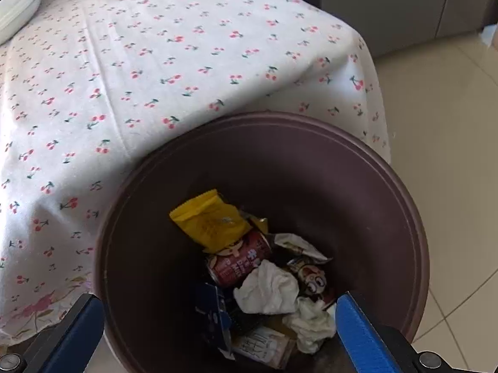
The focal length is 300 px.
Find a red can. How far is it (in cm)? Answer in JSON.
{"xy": [238, 259], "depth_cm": 40.5}
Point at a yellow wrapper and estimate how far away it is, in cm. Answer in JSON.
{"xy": [209, 220], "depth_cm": 35.9}
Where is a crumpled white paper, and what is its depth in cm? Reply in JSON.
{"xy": [266, 287], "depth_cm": 39.6}
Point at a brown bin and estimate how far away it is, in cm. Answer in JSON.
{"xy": [384, 182], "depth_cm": 22.7}
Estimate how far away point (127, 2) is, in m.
0.384
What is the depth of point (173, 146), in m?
0.257
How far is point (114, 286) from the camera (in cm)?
23.5
